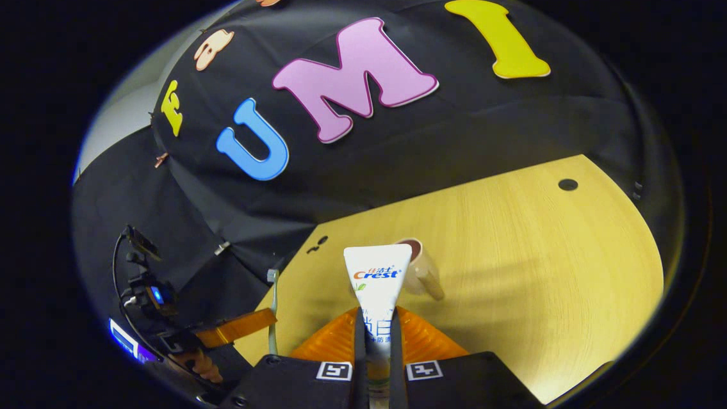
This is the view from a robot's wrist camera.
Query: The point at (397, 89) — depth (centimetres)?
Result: It's roughly 40.5 centimetres from the lens.
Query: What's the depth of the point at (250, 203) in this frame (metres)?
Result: Close to 0.858 metres.
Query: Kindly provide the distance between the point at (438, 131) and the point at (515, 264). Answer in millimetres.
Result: I get 381 millimetres.
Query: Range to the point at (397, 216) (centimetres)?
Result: The camera is 63.2 centimetres from the point at (397, 216).
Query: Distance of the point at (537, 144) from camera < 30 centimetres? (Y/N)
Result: N
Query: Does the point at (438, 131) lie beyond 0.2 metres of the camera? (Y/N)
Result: Y
